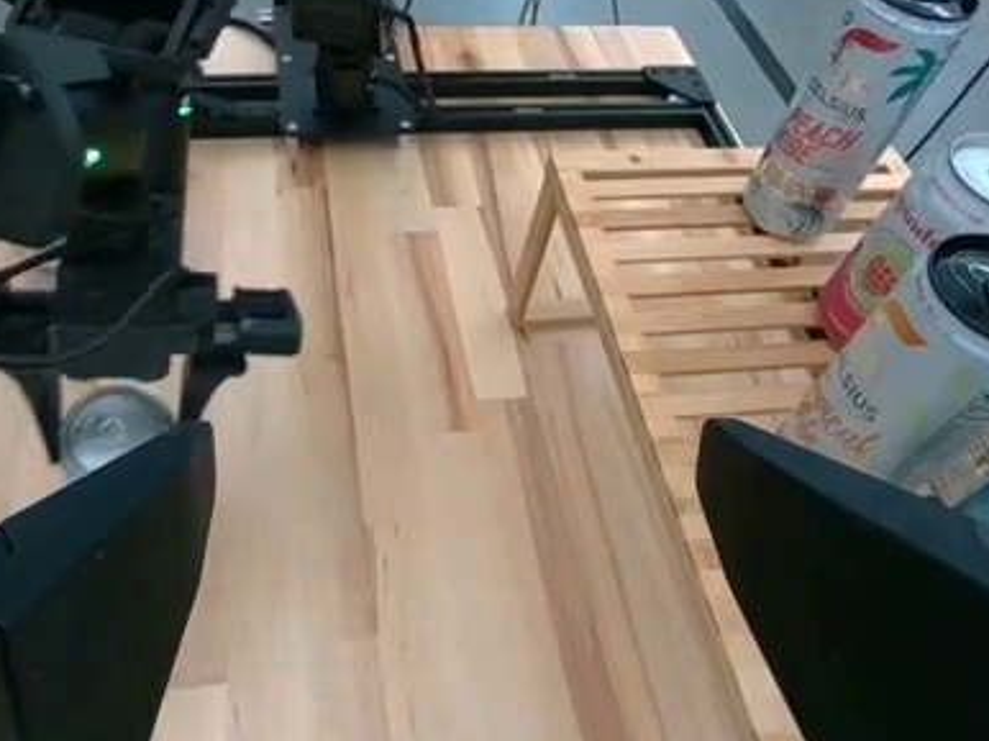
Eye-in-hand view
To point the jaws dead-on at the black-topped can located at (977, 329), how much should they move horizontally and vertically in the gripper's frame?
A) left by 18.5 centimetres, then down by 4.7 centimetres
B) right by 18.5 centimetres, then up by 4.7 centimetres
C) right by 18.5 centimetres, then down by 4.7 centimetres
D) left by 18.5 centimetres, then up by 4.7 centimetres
C

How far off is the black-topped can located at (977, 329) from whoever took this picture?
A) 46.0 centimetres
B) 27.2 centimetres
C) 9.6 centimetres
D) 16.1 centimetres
B

